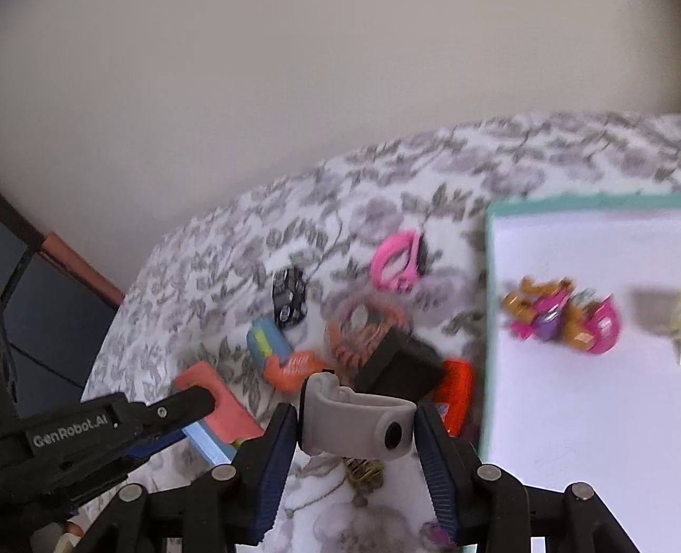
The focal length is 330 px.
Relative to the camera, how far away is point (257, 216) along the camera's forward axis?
537mm

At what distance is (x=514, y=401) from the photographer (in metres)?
0.178

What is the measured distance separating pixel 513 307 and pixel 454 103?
1.146ft

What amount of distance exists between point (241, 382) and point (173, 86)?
56.5 centimetres

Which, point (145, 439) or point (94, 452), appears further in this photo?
point (145, 439)

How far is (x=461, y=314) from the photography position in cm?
24.2

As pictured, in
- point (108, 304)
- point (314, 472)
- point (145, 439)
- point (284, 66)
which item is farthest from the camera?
point (108, 304)

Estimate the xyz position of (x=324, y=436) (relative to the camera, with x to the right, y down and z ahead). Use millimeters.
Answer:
(-6, 58, 109)

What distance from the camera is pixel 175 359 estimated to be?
1.302 feet

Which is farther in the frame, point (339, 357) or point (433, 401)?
point (339, 357)

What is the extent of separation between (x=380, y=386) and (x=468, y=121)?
16.03 inches

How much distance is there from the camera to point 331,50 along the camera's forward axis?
0.398 m

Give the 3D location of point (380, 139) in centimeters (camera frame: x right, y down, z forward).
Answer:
(6.2, -22.2, 48.6)

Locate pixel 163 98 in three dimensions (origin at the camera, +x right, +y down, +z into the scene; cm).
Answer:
(-35.7, -37.7, 52.0)

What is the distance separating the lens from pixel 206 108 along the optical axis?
0.528 metres

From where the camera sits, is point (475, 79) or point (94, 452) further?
point (475, 79)

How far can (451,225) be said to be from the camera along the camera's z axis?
30.3cm

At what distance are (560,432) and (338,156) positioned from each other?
19.57 inches

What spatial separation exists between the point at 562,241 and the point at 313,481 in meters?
0.283

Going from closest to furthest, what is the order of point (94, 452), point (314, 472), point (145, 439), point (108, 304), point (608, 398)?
point (94, 452)
point (145, 439)
point (608, 398)
point (314, 472)
point (108, 304)

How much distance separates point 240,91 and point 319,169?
0.687 ft

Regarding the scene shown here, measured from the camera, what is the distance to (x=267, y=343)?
1.012 feet

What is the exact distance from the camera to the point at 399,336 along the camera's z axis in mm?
199
